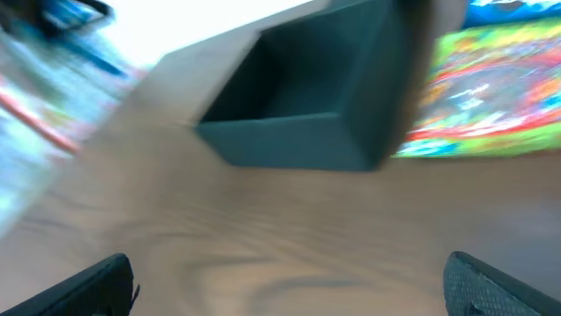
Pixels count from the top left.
Prompt: Relative to the camera, is the surface at (333, 281) farther off than the surface at (40, 68)?
1: No
2: Yes
Response: 1

Prompt: Give me the depth of the surface at (456, 186).
1: 245mm
2: 1188mm
3: 415mm
4: 702mm
Response: 1

Prompt: The surface at (55, 222) or the surface at (117, 92): which one is farther away from the camera?
1: the surface at (55, 222)
2: the surface at (117, 92)
Response: 2

Prompt: Is distance camera to the surface at (280, 186) smaller than 700mm?
1: Yes
2: No
Response: 1

Prompt: In this picture, how far from the camera is the surface at (218, 78)?
1: 1190mm
2: 645mm
Response: 2

